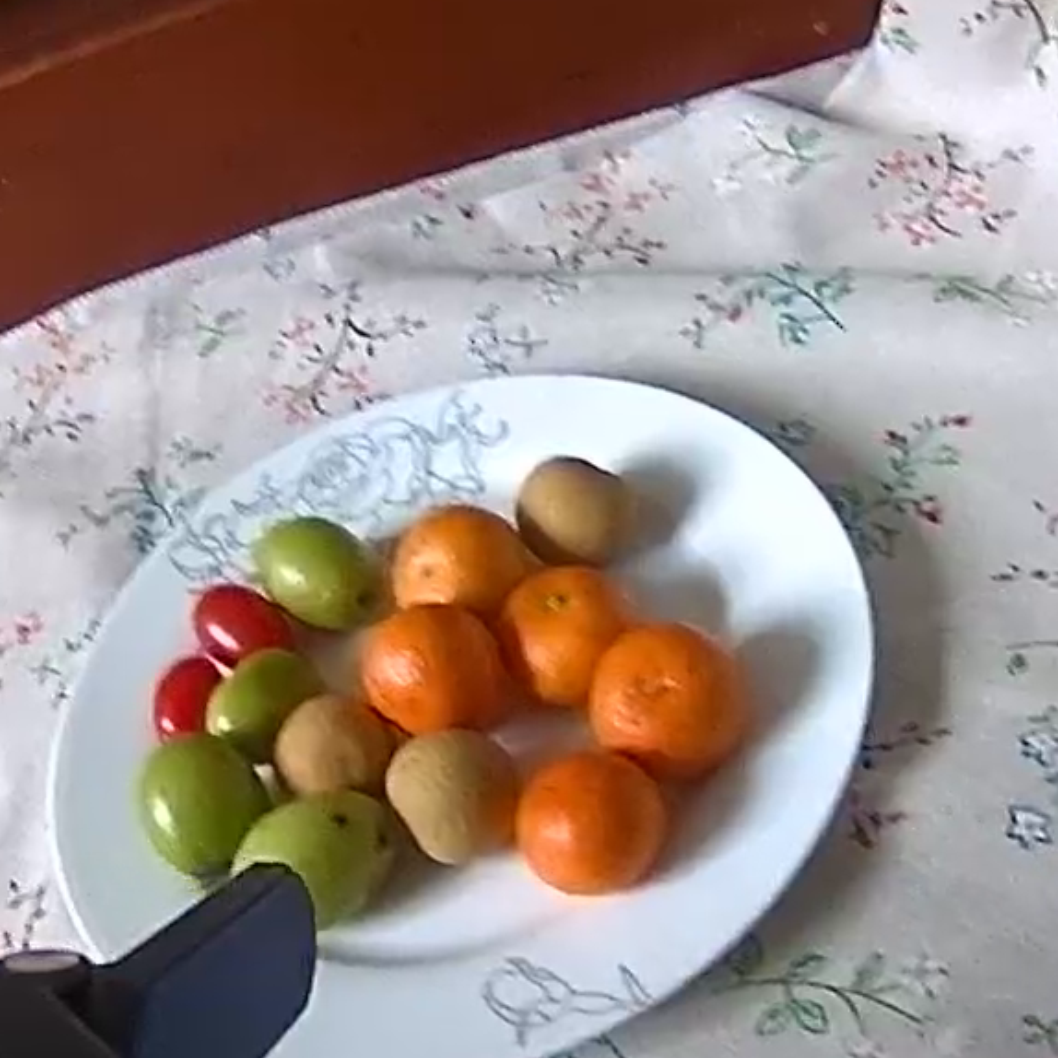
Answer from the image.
### In a copy of this image mirrored left-to-right, is the green fruit at x=198, y=791 to the left or right of the small orange at x=587, y=824?
Right.

### In the image, which direction should the small orange at x=587, y=824 be nudged to increase its distance from the green fruit at x=198, y=791, left or right?
Right.

